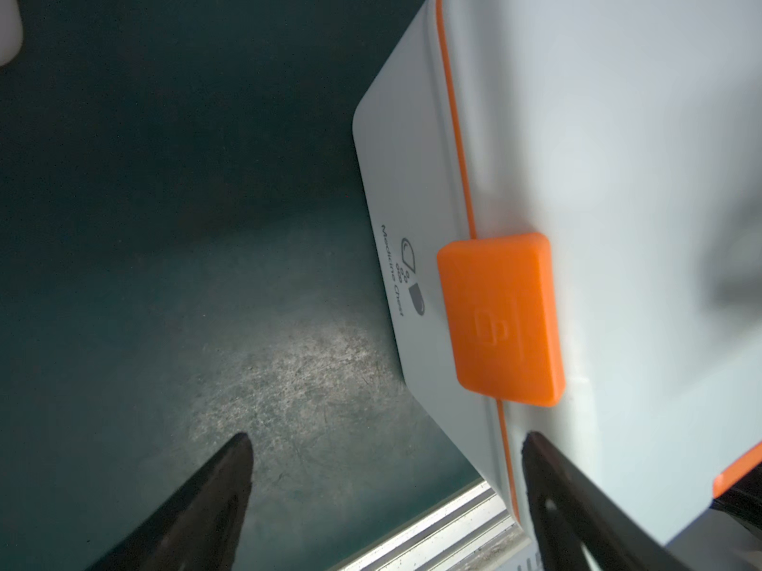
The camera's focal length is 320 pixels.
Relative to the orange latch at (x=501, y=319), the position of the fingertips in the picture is lower.
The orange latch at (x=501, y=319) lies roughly 5.2 cm from the fingertips.
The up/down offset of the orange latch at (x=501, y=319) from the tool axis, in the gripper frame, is 3.2 cm up.
